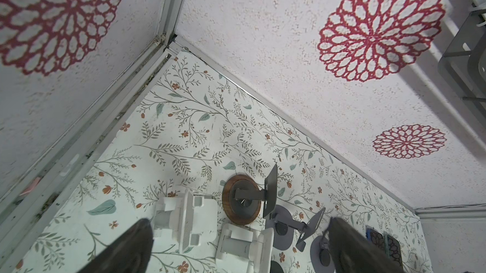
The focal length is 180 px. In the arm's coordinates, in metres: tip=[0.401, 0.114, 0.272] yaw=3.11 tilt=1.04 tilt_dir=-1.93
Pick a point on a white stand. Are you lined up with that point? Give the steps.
White stand: at (244, 250)
Going straight down, the gripper lands at: (172, 229)
Offset right in the image ≈ 0.117 m
Offset up in the image ≈ -0.027 m
Image right, in the arm's axes = (cos(yaw), sin(yaw)) = (cos(3.11), sin(3.11)) = (-1.000, 0.032)
Image up, in the arm's axes = (-sin(yaw), cos(yaw)) = (-0.032, -1.000)
Move = offset right × image right + offset up × image up = 0.117 × (-1.000, 0.032) + (-0.027) × (-0.032, -1.000) = (-0.116, 0.031) m
Target = tip + move = (0.401, 0.114) + (-0.116, 0.031) = (0.285, 0.145) m
Length of the move = √((-0.116)² + 0.031²) = 0.120 m
Lined up (within 0.02 m)? 0.120 ≥ 0.02, so no
